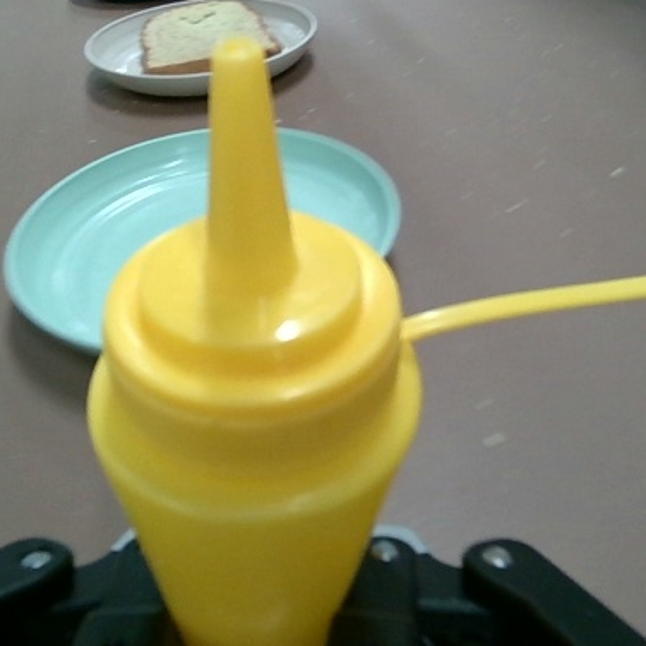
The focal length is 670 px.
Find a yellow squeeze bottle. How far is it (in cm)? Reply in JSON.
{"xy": [256, 386], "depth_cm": 7.0}
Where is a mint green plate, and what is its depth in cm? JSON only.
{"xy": [107, 209], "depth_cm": 39.0}
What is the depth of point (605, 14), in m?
0.634
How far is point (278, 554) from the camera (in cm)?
7.9
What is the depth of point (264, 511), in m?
0.075
